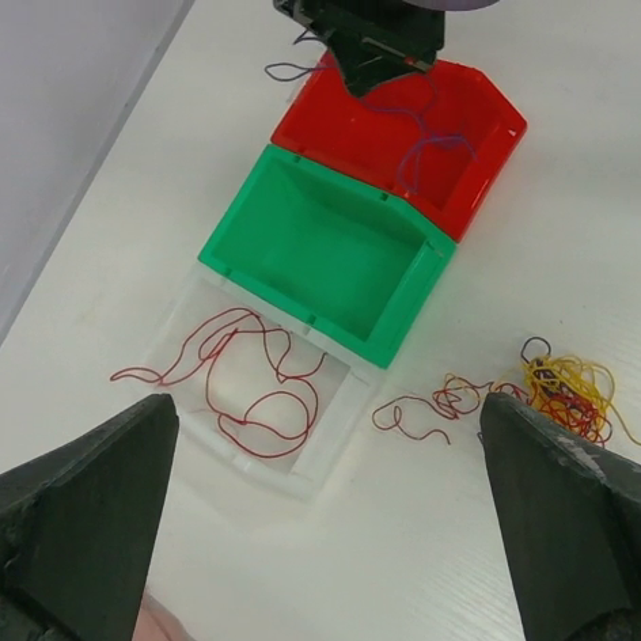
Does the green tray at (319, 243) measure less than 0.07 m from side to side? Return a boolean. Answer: False
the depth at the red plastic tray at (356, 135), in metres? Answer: 0.57
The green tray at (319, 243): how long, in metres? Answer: 0.18
